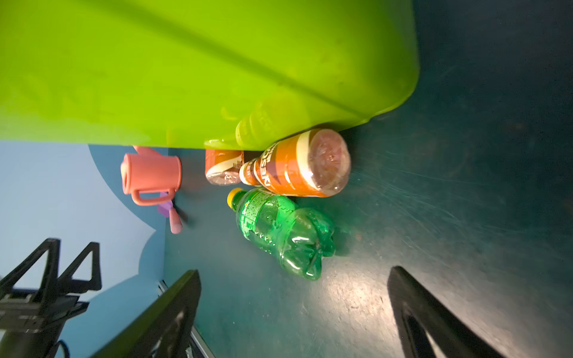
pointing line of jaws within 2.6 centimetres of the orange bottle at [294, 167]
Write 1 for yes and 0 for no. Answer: 1
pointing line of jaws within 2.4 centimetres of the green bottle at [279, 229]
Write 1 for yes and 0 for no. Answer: 0
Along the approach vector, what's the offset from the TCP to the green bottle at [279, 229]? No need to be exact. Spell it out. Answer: eight centimetres
